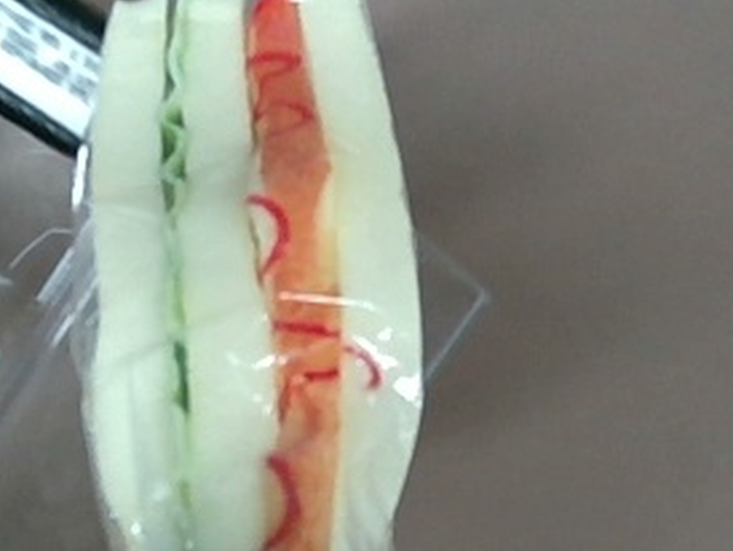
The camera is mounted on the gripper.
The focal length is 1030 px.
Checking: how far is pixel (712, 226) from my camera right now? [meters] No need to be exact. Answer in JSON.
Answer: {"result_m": 0.39}
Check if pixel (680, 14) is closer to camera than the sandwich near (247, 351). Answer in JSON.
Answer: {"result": false}
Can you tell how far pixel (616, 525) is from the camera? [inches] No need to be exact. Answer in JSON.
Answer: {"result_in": 16}
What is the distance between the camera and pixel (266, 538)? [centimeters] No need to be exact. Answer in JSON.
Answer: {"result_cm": 13}
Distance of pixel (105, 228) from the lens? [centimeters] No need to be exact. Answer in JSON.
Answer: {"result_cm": 15}
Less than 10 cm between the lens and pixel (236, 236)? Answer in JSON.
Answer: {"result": false}
